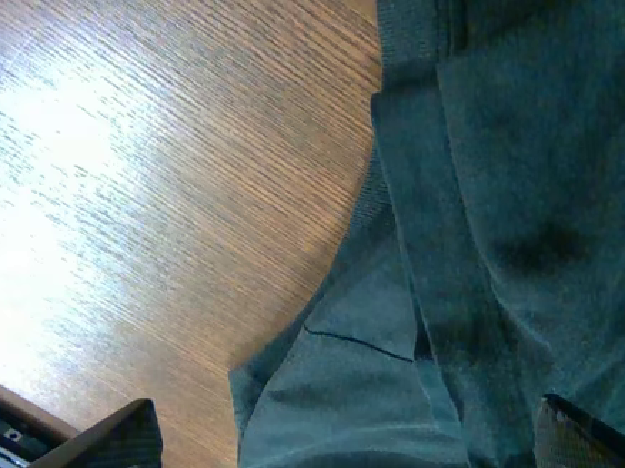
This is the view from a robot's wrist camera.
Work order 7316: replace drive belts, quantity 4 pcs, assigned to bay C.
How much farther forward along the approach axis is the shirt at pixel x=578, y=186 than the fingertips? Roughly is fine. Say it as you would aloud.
Seven centimetres
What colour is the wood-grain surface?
Brown
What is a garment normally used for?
It is worn to cover the body and keep it warm.
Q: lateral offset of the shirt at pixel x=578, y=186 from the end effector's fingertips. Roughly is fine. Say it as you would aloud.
Seven centimetres right
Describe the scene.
A dark blue-green piece of fabric, which looks like a garment, lies loosely on a brown wood-grain surface. Bright light reflects off the surface on the left. Two dark gripper tips show at the bottom corners.
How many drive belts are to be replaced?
The work order lists 4 pcs of drive belts to be replaced.
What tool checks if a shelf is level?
A spirit level
